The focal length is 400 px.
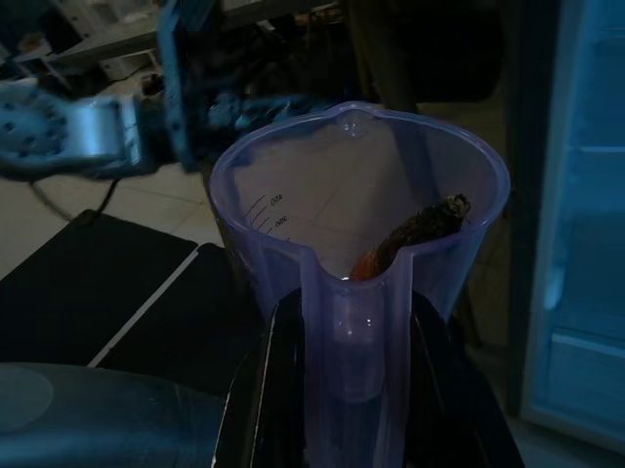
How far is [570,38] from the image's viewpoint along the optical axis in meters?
0.257

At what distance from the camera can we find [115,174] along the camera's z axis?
0.956 ft

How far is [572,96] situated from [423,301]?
281 mm

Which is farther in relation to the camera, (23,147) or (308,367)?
(23,147)

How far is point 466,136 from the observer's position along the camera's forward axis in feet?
0.444

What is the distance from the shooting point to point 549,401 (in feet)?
1.965

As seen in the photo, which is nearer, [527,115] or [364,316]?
[364,316]

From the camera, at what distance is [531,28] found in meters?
0.256

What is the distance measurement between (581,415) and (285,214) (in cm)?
67.2

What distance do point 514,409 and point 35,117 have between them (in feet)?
2.557

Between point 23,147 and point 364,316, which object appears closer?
point 364,316

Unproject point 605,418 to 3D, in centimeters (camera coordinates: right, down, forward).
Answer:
(43.4, 29.0, 58.0)

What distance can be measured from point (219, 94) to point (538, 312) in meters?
0.415

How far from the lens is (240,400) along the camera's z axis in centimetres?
6.7

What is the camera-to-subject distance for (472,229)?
10.1 cm

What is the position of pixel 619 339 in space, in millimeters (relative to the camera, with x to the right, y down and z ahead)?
(382, 145, 488)

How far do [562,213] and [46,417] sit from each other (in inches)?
16.88

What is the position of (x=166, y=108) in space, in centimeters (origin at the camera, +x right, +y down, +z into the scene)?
(-10.3, -8.1, 27.7)

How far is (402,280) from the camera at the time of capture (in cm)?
8.4

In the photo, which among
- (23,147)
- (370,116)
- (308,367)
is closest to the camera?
(308,367)

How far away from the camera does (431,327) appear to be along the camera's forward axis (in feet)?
0.252

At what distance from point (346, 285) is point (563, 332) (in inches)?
21.35

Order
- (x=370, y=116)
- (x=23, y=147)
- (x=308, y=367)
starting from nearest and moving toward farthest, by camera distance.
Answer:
1. (x=308, y=367)
2. (x=370, y=116)
3. (x=23, y=147)
